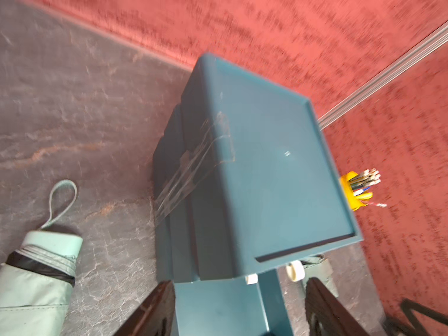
Q1. How far off are the gripper fingertips from the umbrella seen at (19, 319)? Tell me briefly.
A1. Something like 249 mm.

